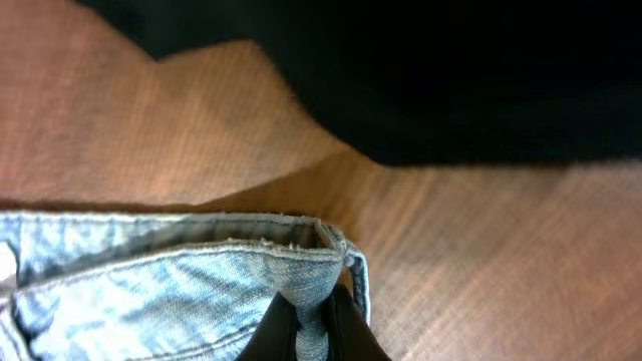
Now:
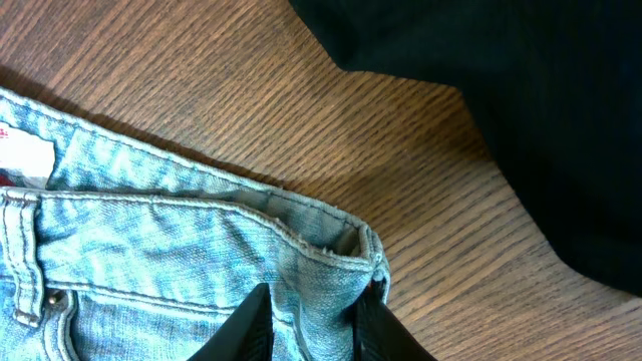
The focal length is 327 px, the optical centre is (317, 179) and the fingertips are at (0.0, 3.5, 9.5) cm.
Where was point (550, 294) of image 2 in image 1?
[488, 200]
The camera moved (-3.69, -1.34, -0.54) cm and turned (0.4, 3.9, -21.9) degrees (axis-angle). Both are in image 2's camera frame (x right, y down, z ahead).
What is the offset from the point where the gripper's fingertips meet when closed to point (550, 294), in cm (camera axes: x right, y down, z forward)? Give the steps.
In image 1: (488, 200)
Lens distortion: small
Corrected for the turn = (488, 200) rotated by (-0.4, -3.9, 21.9) degrees = (442, 258)
Shift in x = 442 - 550 = -108 px
Pixels from centre = 442 - 317 = 125 px
Depth = (focal length · move right - pixels from centre · move ahead) / shift = (327 · (-3.69) - 125 · (-0.54)) / (-108) = (-1206.63 - (-67.5)) / (-108) = -1139.13 / (-108) = 10.5 cm
Right of the camera = (x - centre x) · depth / focal length = (550 - 317) · 10.5 / 327 = 7.5 cm
Down from the camera = (y - centre y) · depth / focal length = (294 - 179) · 10.5 / 327 = 3.7 cm
From the fingertips = (right, down, depth) - fingertips = (7.5, 3.7, 10.5) - (0.0, 3.5, 9.5) = (7.5, 0.2, 1.0) cm
Between the fingers? no
